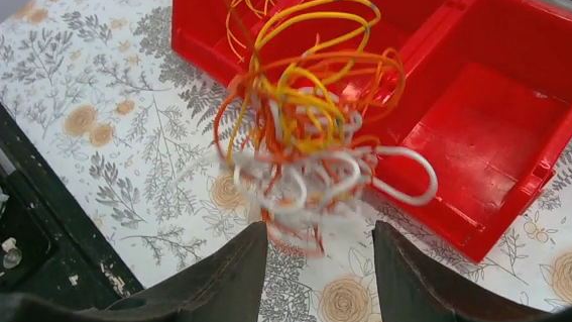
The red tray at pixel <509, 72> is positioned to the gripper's right.
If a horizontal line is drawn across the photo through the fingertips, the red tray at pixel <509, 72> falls above it.
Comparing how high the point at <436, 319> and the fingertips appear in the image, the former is lower.
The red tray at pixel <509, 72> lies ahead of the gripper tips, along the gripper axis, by 21.6 cm.
